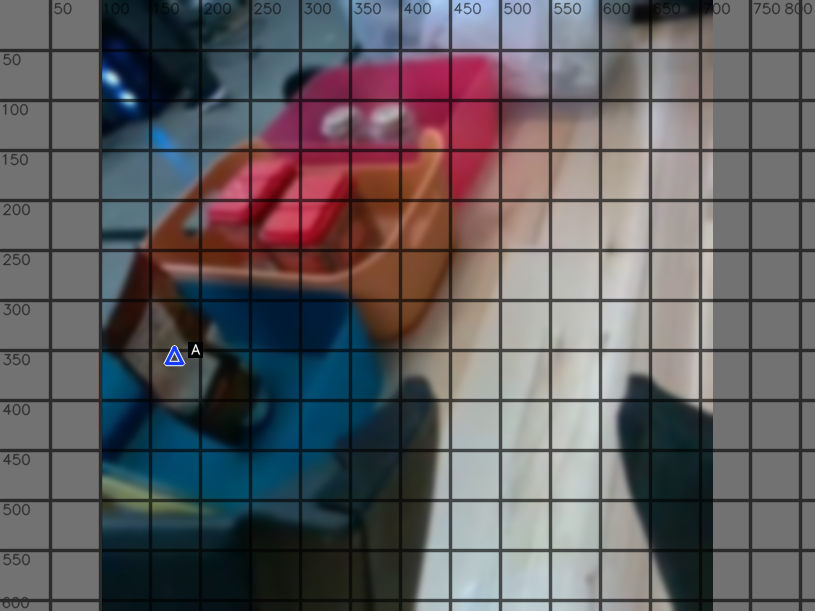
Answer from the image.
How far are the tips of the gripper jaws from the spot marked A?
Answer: Around 0.266 metres.
